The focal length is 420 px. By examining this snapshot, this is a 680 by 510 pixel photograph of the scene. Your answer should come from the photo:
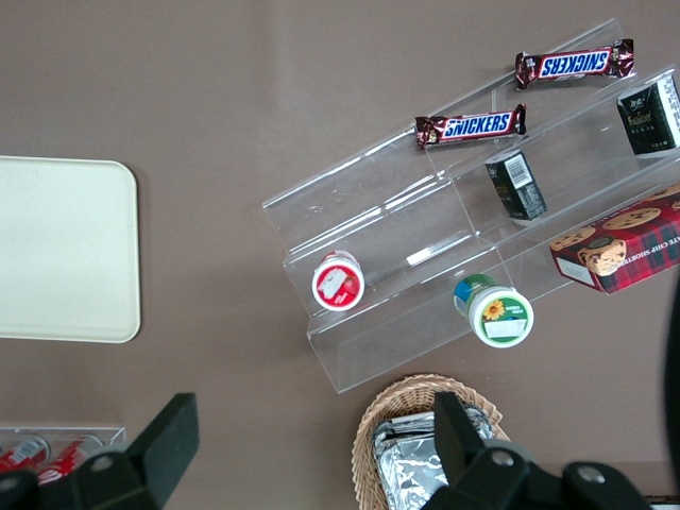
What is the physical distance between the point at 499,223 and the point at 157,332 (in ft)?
1.638

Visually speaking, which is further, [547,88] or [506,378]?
[506,378]

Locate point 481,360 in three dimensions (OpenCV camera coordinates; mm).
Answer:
(194, 156, 604)

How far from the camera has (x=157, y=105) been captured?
0.552m

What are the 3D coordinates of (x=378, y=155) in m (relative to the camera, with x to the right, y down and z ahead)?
(0.042, -0.126, 0.552)

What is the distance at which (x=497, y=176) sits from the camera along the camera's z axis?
18.07 inches

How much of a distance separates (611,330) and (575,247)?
0.916ft

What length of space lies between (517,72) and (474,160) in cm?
11.3

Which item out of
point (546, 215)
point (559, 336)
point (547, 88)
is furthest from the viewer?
point (559, 336)

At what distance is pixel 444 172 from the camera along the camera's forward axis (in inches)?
21.91

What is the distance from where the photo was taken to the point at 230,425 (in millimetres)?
627

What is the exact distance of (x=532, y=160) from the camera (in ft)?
1.816

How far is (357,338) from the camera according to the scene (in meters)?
0.588

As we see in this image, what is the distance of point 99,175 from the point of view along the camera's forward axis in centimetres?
56.7

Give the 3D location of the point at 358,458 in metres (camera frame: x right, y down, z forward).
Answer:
(0.017, 0.289, 0.592)

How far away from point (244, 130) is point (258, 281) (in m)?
0.204

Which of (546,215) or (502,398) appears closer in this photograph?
(546,215)

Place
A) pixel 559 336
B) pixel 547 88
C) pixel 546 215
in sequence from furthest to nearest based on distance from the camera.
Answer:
pixel 559 336 > pixel 547 88 > pixel 546 215

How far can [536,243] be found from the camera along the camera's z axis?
53.4 centimetres

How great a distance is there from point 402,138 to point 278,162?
16.5 cm

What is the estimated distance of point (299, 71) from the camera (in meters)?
0.542

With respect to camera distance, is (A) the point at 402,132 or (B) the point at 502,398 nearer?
(A) the point at 402,132

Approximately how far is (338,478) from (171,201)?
47.2 centimetres
